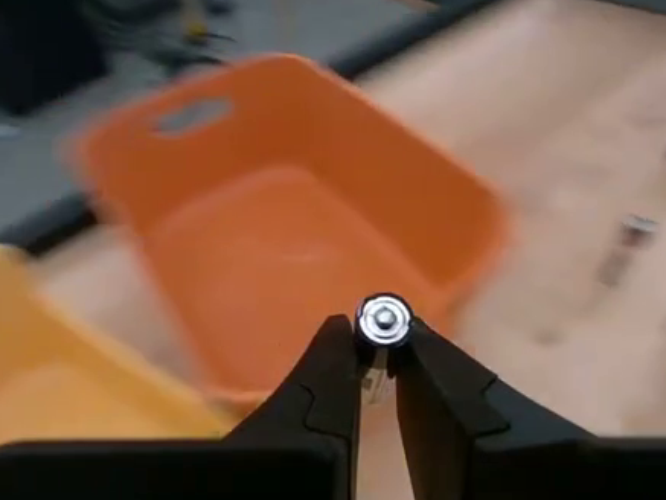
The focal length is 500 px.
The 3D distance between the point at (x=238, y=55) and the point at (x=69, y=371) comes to 215.6 centimetres.
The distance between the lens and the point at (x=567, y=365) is 23.6 centimetres.
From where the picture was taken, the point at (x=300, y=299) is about 27.2 centimetres away.
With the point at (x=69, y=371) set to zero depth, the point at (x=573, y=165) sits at 8.5 centimetres.
